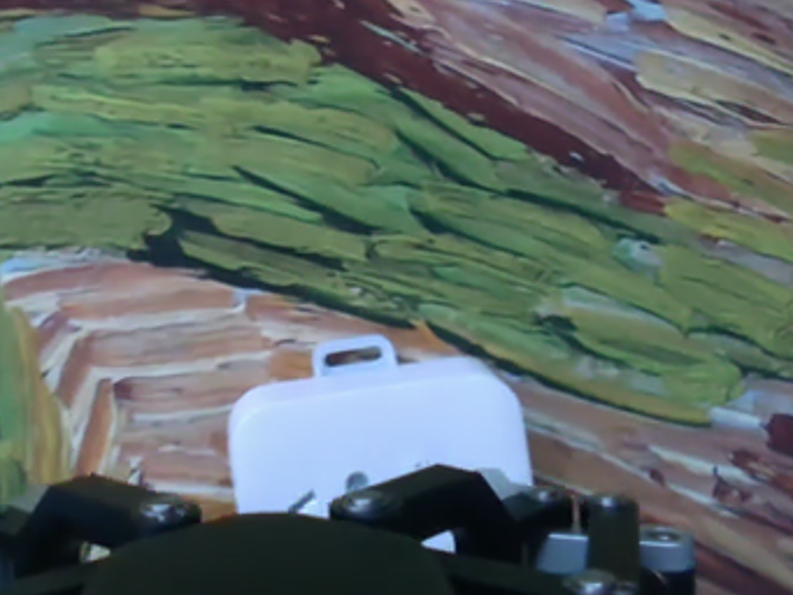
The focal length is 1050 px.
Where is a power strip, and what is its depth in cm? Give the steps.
Position in the image: (380, 431)
Edges: (230, 439), (520, 400)
Size in pixels = sqrt((520 - 230)^2 + (439 - 400)^2) = 293 px
Real size: about 7.1 cm
Distance from the camera = focal length * real size / size in pixels = 1050 * 7.1 / 293 = 25.4 cm
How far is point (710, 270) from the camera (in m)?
0.29
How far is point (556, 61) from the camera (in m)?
0.28
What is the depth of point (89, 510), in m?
0.14
